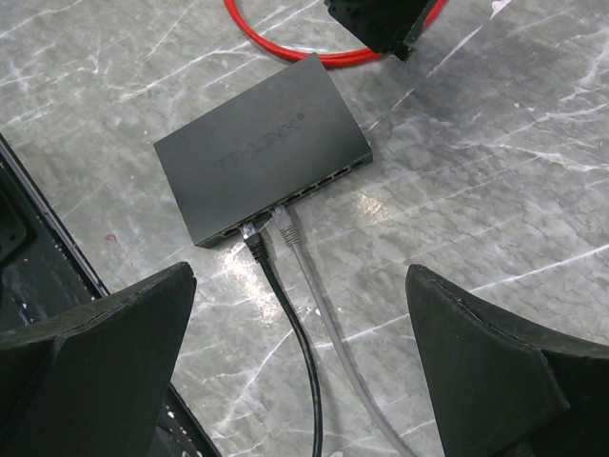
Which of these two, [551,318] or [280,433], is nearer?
[551,318]

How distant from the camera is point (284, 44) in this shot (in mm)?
342

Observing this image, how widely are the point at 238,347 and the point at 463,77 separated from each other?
28.9 cm

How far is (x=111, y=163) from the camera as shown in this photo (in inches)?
13.99

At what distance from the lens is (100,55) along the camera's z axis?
1.242 ft

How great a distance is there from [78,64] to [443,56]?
0.36 m

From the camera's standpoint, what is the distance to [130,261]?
1.099ft

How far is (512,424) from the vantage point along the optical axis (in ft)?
0.23

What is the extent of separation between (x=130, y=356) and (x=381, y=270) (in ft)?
0.72

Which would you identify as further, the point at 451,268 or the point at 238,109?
the point at 238,109

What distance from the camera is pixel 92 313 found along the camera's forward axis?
0.09 meters

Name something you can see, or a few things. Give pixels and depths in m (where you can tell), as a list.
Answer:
- grey cable (287, 227)
- black cable (255, 237)
- box (266, 148): 0.301 m

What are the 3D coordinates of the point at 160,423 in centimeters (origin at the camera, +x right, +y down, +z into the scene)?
(-12.4, 16.2, 30.5)

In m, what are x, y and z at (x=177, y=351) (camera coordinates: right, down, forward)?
(-0.048, 0.045, 0.133)

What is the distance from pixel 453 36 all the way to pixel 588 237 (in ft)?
0.63

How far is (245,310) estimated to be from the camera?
1.012 feet

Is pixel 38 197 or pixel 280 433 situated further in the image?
pixel 38 197

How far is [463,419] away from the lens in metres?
0.09
